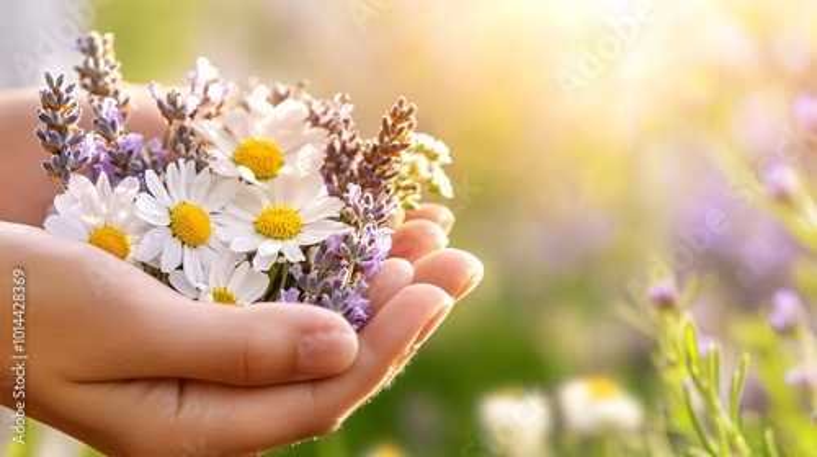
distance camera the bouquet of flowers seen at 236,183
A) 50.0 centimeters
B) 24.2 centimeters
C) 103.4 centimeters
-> A)
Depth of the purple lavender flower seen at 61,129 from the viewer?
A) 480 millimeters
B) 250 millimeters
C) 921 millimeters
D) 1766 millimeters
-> A)
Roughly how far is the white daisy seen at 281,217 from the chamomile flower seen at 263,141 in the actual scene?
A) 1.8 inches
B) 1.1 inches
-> B)
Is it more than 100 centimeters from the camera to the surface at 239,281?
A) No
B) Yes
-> A)
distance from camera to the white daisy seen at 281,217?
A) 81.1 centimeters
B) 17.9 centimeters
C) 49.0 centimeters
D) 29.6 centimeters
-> C)
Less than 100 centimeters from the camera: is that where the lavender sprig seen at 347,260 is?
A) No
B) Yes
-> B)
